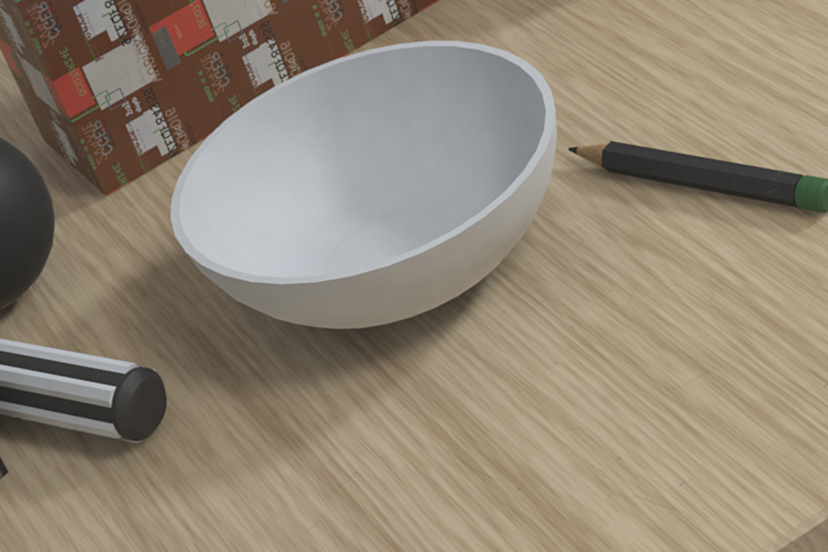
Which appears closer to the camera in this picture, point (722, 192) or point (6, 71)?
point (722, 192)

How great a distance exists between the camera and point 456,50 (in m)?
0.716

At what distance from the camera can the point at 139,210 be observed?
30.64 inches

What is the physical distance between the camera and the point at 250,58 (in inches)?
31.53

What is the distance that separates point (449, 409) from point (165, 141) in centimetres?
20.9

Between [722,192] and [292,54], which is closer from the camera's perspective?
[722,192]

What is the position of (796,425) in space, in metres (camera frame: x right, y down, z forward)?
(0.106, 0.041, 0.589)

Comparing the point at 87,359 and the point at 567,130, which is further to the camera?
the point at 567,130

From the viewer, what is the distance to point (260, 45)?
0.801 metres

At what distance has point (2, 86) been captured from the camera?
0.887 metres

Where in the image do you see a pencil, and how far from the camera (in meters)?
(710,174), 0.679 meters

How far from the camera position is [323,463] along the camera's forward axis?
636mm

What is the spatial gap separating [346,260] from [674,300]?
11.9 cm

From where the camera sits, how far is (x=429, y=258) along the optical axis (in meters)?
0.630

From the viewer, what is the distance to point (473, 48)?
2.332 ft

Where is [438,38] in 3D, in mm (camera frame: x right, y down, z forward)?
(9, -91, 814)

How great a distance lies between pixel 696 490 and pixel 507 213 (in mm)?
109

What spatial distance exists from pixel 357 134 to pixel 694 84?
4.65 inches
